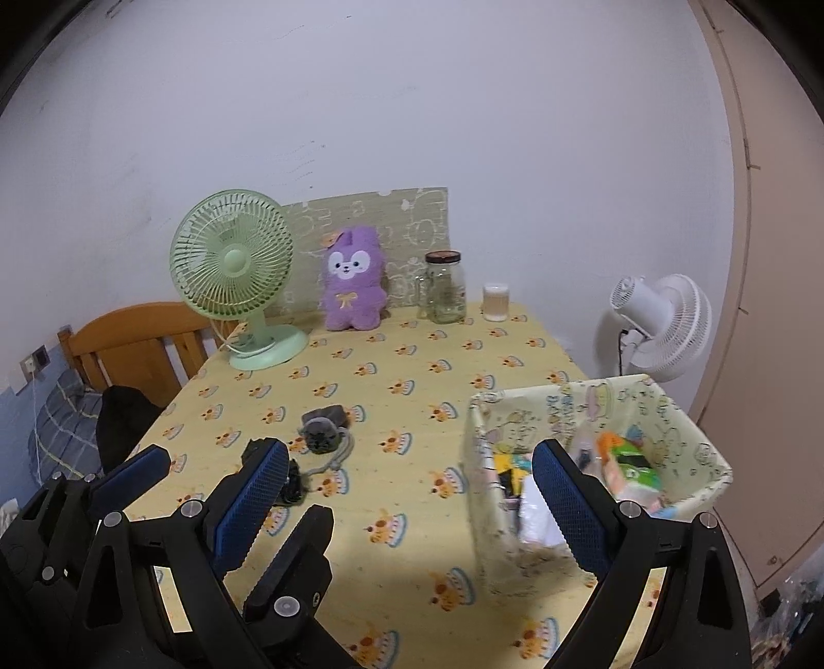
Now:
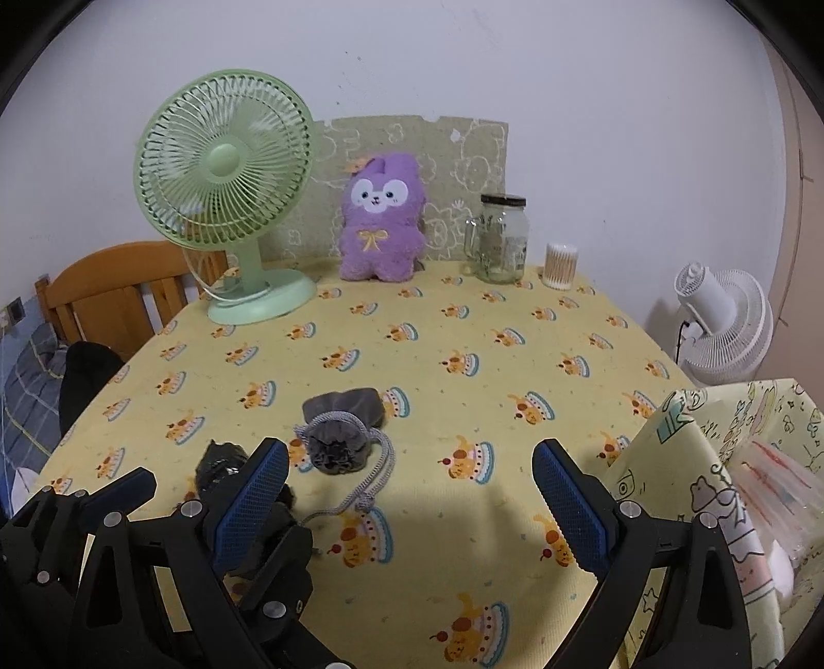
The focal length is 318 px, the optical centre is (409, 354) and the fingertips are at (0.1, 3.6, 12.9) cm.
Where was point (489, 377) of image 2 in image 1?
[418, 394]
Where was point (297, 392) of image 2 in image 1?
[298, 411]
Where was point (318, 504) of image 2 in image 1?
[311, 468]
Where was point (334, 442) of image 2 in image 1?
[318, 433]
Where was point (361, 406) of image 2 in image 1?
[333, 413]
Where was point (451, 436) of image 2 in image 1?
[388, 430]
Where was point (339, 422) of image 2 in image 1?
[319, 422]
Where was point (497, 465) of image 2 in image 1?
[412, 446]
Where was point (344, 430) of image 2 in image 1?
[322, 426]
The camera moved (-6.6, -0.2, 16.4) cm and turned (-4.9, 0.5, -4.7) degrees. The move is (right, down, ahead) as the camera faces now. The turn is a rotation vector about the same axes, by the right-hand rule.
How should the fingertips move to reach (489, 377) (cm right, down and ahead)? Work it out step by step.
Match in image 1: (418, 394)
Lens distortion: small
With the camera's turn undone = (418, 394) rotated by (4.9, -0.5, 4.7) degrees = (413, 367)
Shift in x = 413 - 489 = -76 px
Pixels from centre = 413 - 409 = 4 px
Depth = (focal length * move right - pixels from centre * move ahead) / shift = (318 * (-6.6) - 4 * 16.4) / (-76) = (-2098.8 - 65.6) / (-76) = -2164.4 / (-76) = 28.5 cm
Right of the camera = (x - centre x) * depth / focal length = (489 - 409) * 28.5 / 318 = 7.2 cm
Down from the camera = (y - centre y) * depth / focal length = (377 - 354) * 28.5 / 318 = 2.1 cm
Offset = (right, down, depth) - fingertips = (7.2, 2.1, 28.5) - (0.1, 3.6, 12.9) = (7.1, -1.5, 15.6) cm
Is that point where the fingertips would close? no
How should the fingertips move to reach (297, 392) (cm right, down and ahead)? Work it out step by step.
Match in image 1: (298, 411)
Lens distortion: too large to triangulate
Depth ≈ 26.6 cm
Right of the camera ≈ -9.8 cm
Down from the camera ≈ 3.3 cm
Offset = (right, down, depth) - fingertips = (-9.8, 3.3, 26.6) - (0.1, 3.6, 12.9) = (-9.9, -0.3, 13.7) cm
Is that point where the fingertips would close? no
